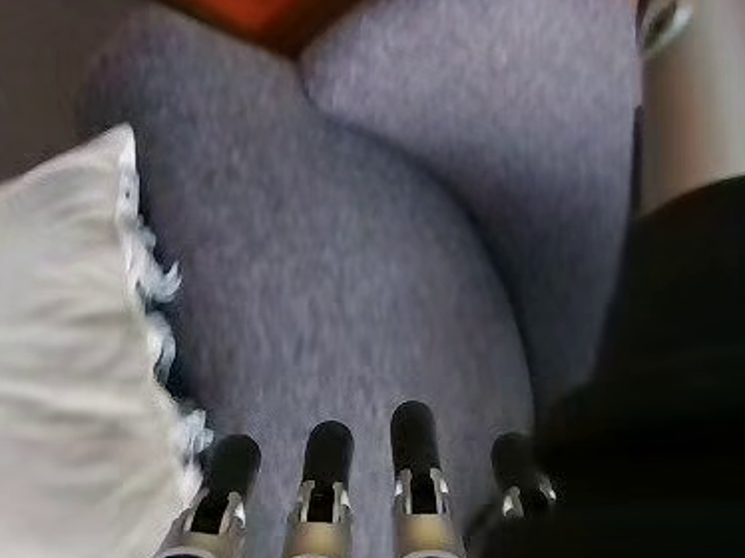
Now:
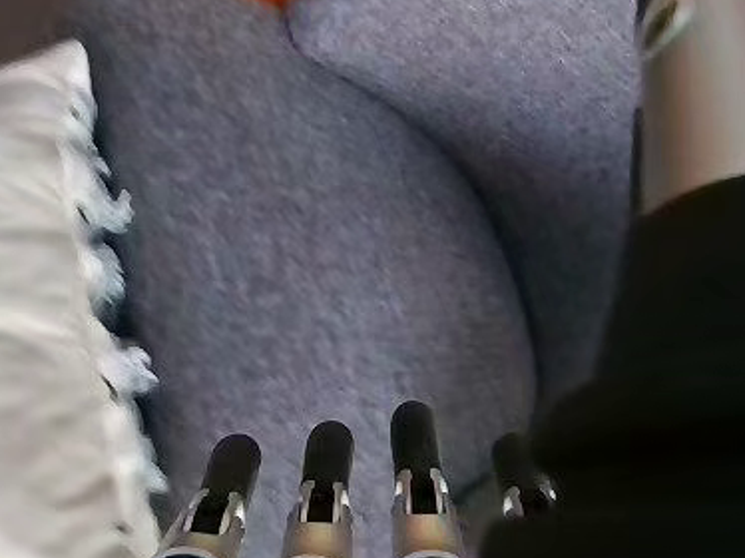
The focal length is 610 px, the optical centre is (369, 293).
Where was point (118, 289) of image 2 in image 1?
[172, 351]
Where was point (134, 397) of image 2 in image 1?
[197, 457]
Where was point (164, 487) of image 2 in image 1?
hidden
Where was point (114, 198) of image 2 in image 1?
[165, 269]
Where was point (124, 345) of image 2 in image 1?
[186, 410]
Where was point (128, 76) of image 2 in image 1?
[173, 155]
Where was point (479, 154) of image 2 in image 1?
[475, 188]
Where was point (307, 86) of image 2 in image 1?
[325, 143]
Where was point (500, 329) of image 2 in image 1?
[500, 356]
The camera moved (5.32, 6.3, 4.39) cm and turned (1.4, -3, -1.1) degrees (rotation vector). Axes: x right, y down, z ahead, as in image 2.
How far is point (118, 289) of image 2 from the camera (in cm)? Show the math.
In image 1: (172, 351)
Lens distortion: small
Without the rotation = (172, 351) rotated by (-1.4, 3, 1.1) degrees = (205, 362)
Parallax in x = 205 - 118 = 87 px
Pixels from centre = 205 - 369 = -164 px
Depth = (focal length × move right - pixels from centre × move ahead) / parallax = (610 × 5.32 - (-164) × 4.39) / 87 = (3245.2 - (-719.96)) / 87 = 3965.16 / 87 = 45.6 cm
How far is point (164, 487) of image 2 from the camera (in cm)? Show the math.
In image 1: hidden, so can't triangulate
Depth by eye ≈ 42.1 cm
